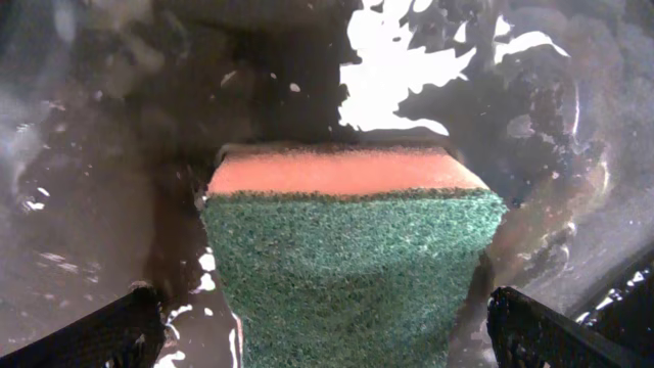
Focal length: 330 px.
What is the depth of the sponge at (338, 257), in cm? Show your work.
Physical size ~ 5.7 cm
Edges: (217, 257), (477, 257)
Size in the image = 477 - 217 = 260 px
Distance from the camera = focal length * physical size / size in the image = 330 * 5.7 / 260 = 7.2 cm
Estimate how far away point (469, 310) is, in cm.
10.3
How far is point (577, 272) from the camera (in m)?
0.100
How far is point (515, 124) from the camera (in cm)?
8.3
